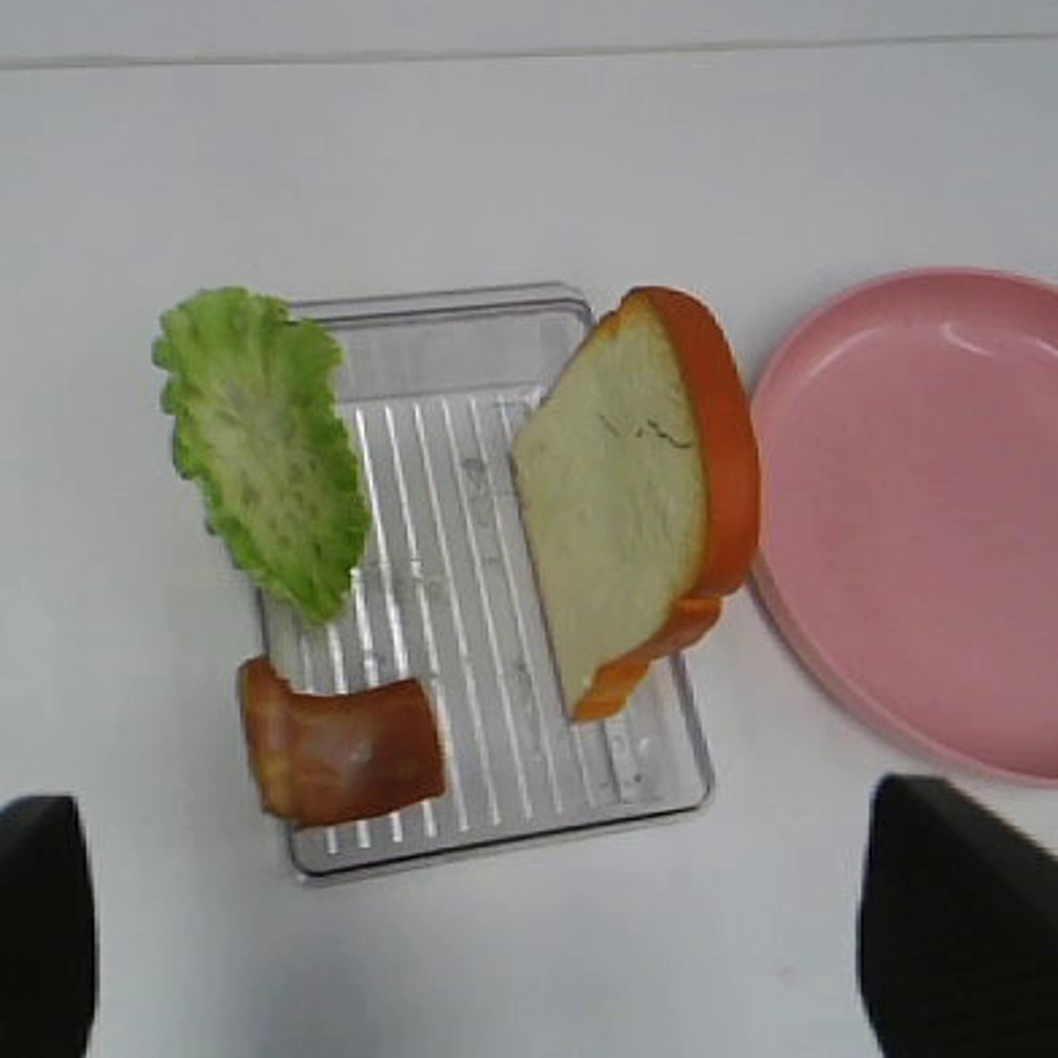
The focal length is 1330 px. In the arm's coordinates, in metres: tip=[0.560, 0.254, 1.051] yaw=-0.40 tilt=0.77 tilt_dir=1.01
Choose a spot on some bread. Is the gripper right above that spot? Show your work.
Bread: at (641, 473)
Where the gripper would land: (281, 1026)
Offset right in the image ≈ 0.092 m
Offset up in the image ≈ 0.151 m
Image right, in the arm's axes = (cos(yaw), sin(yaw)) = (cos(-0.40), sin(-0.40)) = (0.921, -0.389)
Image up, in the arm's axes = (-sin(yaw), cos(yaw)) = (0.389, 0.921)
Move = offset right × image right + offset up × image up = 0.092 × (0.921, -0.389) + 0.151 × (0.389, 0.921) = (0.143, 0.103) m
New position = tip + move = (0.560, 0.254) + (0.143, 0.103) = (0.703, 0.357) m
Distance to move = √(0.143² + 0.103²) = 0.176 m
Lined up (within 0.02 m)? 0.176 ≥ 0.02, so no
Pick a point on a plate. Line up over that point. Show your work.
Plate: at (1018, 560)
Where the gripper would land: (281, 1026)
Offset right in the image ≈ 0.271 m
Offset up in the image ≈ 0.172 m
Image right, in the arm's axes = (cos(yaw), sin(yaw)) = (cos(-0.40), sin(-0.40)) = (0.921, -0.389)
Image up, in the arm's axes = (-sin(yaw), cos(yaw)) = (0.389, 0.921)
Move = offset right × image right + offset up × image up = 0.271 × (0.921, -0.389) + 0.172 × (0.389, 0.921) = (0.316, 0.053) m
New position = tip + move = (0.560, 0.254) + (0.316, 0.053) = (0.876, 0.307) m
Distance to move = √(0.316² + 0.053²) = 0.320 m
Already lined up (within 0.02 m)? 0.320 ≥ 0.02, so no
